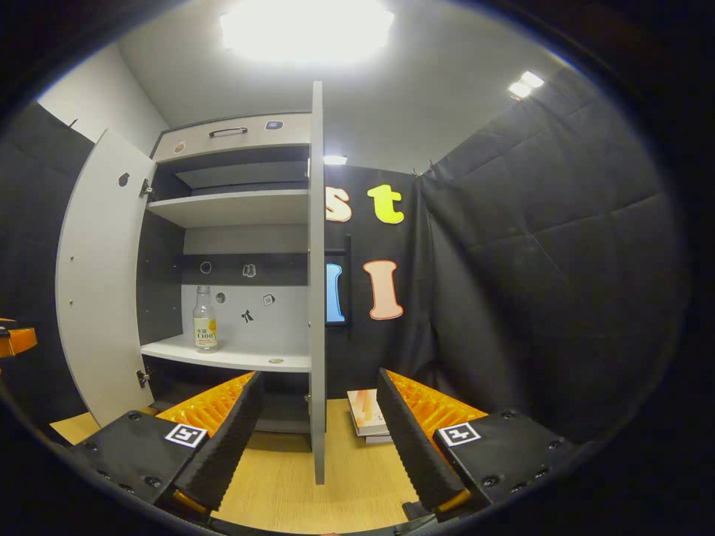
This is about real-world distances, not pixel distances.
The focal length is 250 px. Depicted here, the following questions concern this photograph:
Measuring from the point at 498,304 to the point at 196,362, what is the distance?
3.371 ft

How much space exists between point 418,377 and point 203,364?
1.034 metres

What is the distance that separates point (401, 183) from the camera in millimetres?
1385

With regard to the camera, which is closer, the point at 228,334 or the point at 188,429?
the point at 188,429

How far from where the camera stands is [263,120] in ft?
1.776

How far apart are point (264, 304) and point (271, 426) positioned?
469 mm

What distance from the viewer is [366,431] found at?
1.774 feet

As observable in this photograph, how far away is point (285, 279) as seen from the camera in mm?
793

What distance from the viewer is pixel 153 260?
20.79 inches

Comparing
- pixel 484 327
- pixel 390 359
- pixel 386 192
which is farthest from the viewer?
pixel 386 192

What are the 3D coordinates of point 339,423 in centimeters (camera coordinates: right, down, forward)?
(-3.4, 61.5, 66.4)

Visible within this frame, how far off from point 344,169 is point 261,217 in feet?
2.654

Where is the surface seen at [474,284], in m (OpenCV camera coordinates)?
(0.518, 0.079, 0.961)

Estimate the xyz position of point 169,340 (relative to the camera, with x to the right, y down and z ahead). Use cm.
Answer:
(-59.6, 27.0, 55.6)

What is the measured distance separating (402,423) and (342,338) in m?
0.985

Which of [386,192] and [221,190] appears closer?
[221,190]

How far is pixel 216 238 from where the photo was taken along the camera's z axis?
758 millimetres

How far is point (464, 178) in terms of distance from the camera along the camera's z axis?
1.003 m

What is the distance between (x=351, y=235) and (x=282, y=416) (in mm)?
949

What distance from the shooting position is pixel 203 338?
0.513m

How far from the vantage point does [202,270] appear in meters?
0.735

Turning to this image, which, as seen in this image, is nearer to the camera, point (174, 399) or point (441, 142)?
point (174, 399)

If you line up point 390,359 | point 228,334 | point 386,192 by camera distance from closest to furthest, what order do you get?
1. point 228,334
2. point 390,359
3. point 386,192
